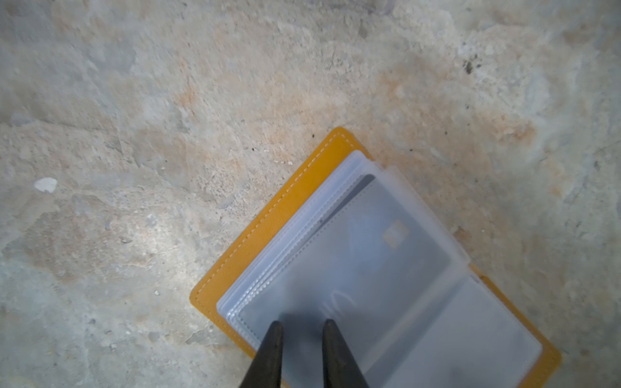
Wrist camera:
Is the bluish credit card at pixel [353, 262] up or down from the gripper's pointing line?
Up.
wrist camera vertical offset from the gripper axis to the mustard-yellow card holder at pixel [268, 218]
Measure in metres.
Up: 0.037 meters.
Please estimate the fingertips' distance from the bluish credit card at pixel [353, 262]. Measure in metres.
~0.038 meters.
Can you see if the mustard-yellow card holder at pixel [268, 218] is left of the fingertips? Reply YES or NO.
YES.
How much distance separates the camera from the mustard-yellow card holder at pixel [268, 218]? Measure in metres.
~0.105 meters.
